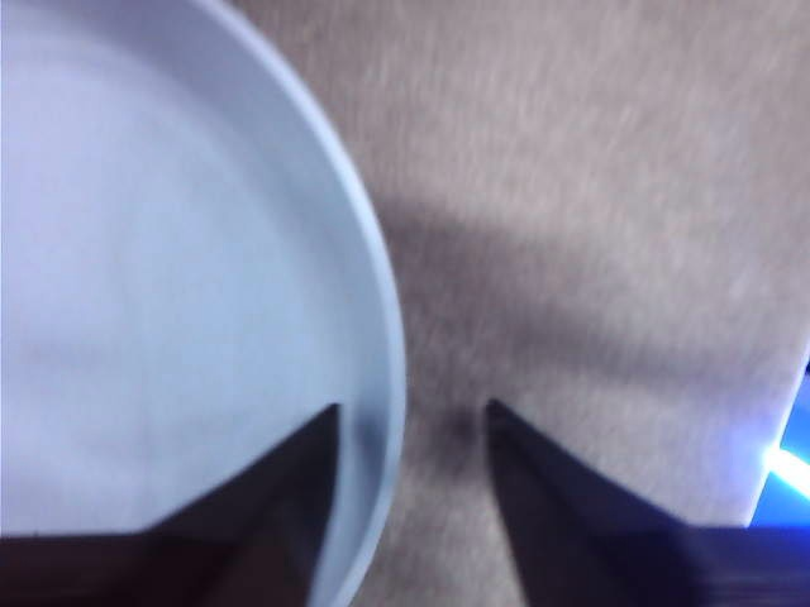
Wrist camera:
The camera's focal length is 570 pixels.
Where is the blue plate at (153, 278) left-right relative to the gripper fingers, and how far? (Unit: centimeters)
6.8 left
depth of the blue plate at (153, 278)
(Unit: centimeters)
14.9
Along the gripper frame's vertical axis, how far is the blue plate at (153, 278) from where the gripper points? (Unit: centimeters)
2.5 up
